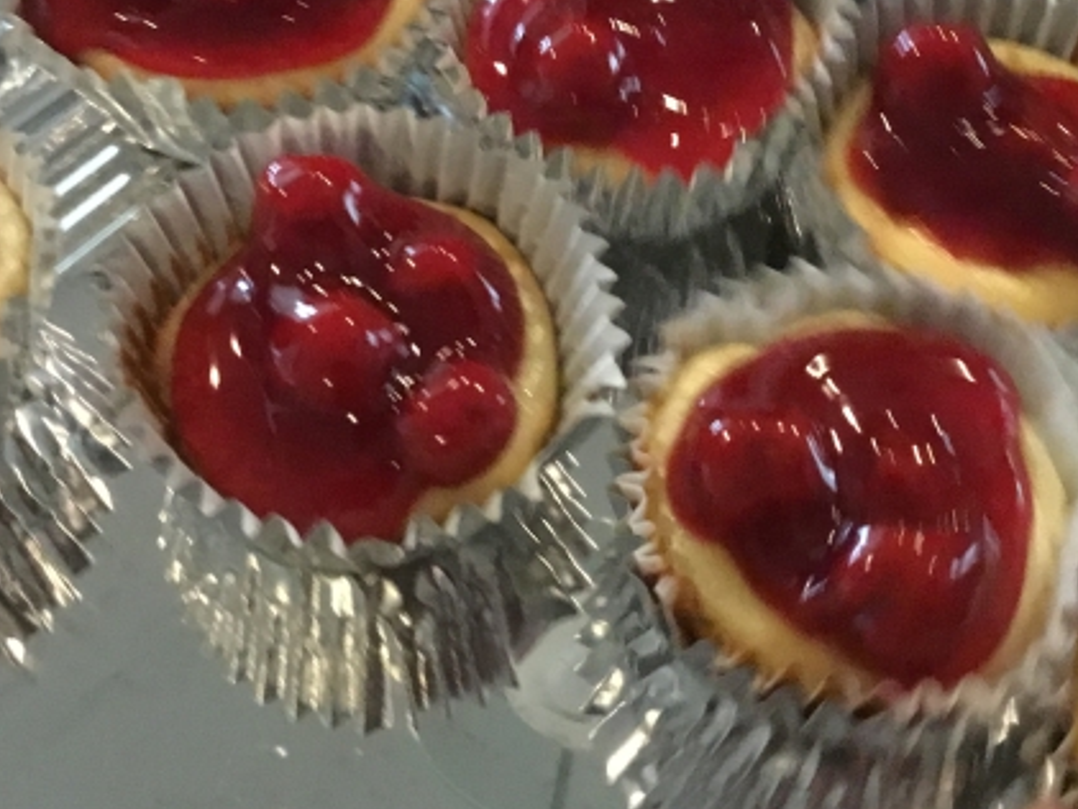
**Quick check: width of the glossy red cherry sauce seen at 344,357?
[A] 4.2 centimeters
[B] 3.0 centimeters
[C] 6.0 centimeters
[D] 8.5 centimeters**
A

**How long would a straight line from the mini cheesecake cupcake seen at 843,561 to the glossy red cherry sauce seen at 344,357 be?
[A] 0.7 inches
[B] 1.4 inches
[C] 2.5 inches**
C

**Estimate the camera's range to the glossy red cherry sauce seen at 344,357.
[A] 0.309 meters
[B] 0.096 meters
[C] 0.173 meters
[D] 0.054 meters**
A

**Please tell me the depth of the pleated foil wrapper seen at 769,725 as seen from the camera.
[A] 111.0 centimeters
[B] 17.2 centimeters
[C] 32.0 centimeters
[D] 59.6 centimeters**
C

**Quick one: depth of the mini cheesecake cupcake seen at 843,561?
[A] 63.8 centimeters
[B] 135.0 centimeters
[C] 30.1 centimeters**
C

